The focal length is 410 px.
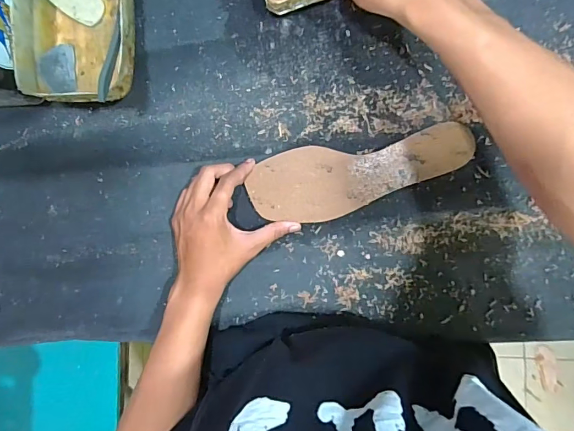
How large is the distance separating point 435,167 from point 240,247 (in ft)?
0.736

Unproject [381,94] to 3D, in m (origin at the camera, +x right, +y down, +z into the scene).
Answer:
(0.107, -0.144, 0.491)

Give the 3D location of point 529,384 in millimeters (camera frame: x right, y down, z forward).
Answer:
(725, 505, 1451)

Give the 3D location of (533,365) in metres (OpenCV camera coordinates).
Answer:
(0.739, 0.450, 1.455)

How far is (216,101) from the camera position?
1.620 ft

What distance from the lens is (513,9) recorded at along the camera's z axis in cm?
46.4

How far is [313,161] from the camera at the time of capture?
0.459 metres

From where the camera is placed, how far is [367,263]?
493 mm

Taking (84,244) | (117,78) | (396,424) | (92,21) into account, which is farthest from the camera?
(84,244)

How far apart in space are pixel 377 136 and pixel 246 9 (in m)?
0.211

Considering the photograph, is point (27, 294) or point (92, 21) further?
point (27, 294)

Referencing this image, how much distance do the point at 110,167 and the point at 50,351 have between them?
509 millimetres

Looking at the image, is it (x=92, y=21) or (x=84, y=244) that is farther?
(x=84, y=244)

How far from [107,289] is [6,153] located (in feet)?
0.760

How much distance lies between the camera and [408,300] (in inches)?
19.44

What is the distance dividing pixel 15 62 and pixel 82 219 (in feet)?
0.649

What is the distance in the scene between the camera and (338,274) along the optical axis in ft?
1.618

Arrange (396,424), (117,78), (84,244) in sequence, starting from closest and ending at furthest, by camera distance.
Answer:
1. (396,424)
2. (117,78)
3. (84,244)

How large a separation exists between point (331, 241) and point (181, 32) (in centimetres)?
30.3

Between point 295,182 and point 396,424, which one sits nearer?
point 396,424

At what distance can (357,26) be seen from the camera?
464mm

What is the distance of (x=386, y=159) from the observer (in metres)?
0.461

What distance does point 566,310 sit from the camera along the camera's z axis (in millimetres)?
493
